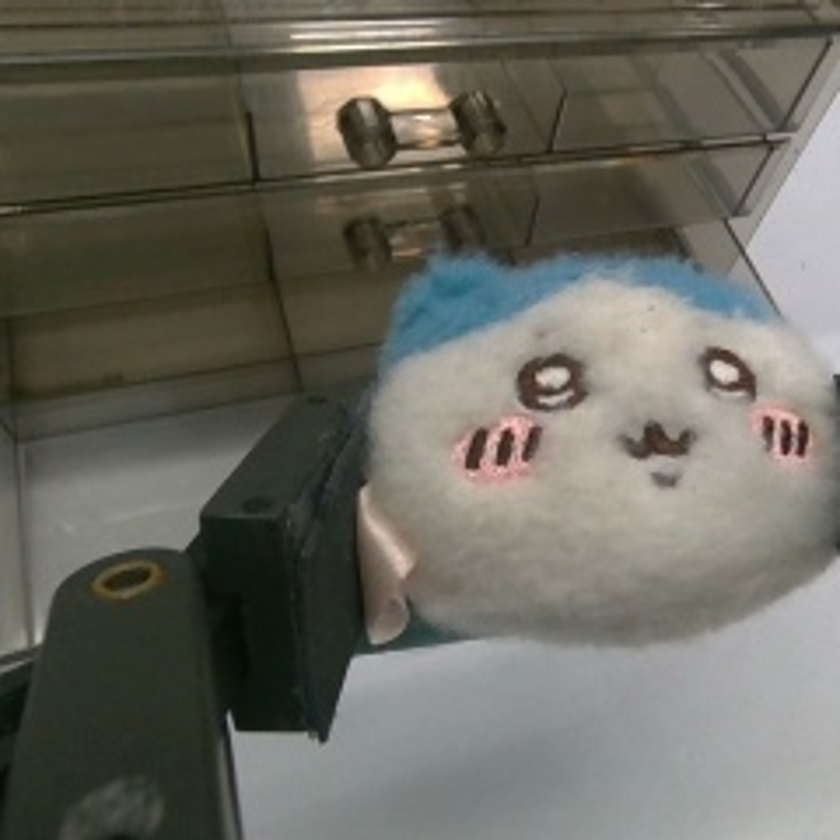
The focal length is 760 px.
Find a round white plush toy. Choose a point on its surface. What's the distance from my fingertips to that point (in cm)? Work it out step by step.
Where the fingertips would meet: pixel (596, 433), depth ≈ 11.2 cm
Round white plush toy: pixel (610, 463), depth ≈ 7.3 cm
Forward = object depth − fingertip depth = 7.3 − 11.2 = -3.9 cm
Right of the fingertips ≈ -0.2 cm
Down from the fingertips ≈ 0.2 cm
Straight-line distance = √(forward² + right² + down²) = √((-3.9)² + (-0.2)² + 0.2²) = 3.9 cm
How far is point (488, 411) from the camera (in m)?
0.08
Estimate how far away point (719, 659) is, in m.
0.21
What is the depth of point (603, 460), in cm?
7.3
